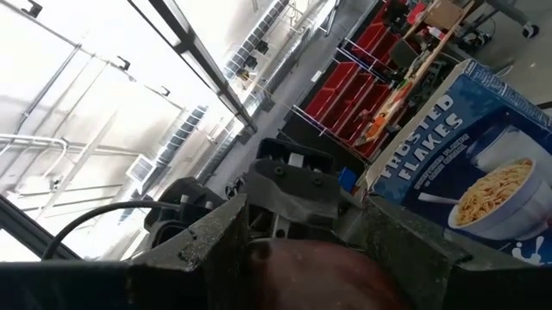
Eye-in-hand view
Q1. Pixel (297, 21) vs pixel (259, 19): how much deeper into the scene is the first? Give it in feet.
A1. About 2.6 ft

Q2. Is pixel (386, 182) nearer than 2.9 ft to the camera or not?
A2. Yes

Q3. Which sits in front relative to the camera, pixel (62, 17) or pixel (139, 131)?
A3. Pixel (62, 17)

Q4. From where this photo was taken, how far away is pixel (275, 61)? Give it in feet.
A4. About 15.3 ft

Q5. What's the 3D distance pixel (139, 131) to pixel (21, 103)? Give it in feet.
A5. About 5.2 ft

